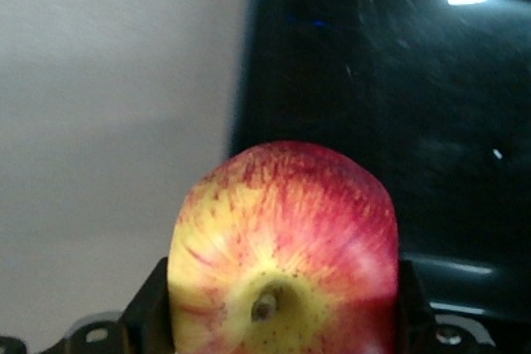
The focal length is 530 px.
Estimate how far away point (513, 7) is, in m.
0.320
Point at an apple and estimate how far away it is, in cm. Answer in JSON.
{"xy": [283, 260], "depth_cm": 12.7}
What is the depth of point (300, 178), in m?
0.135
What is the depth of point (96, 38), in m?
0.329
